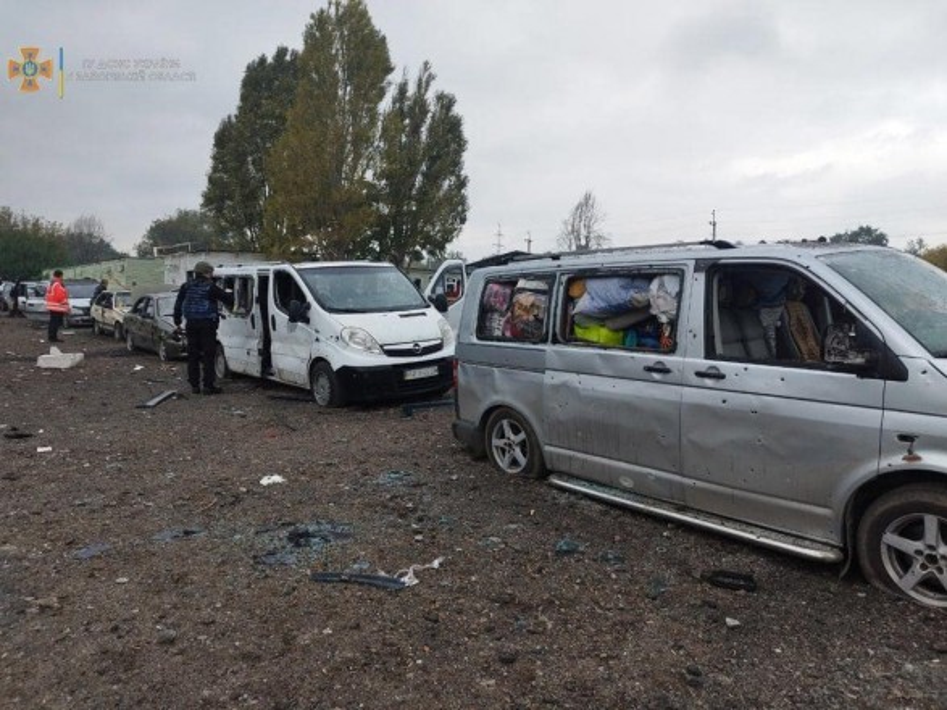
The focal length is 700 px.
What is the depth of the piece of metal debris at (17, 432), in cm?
808.6
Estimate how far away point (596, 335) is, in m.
5.070
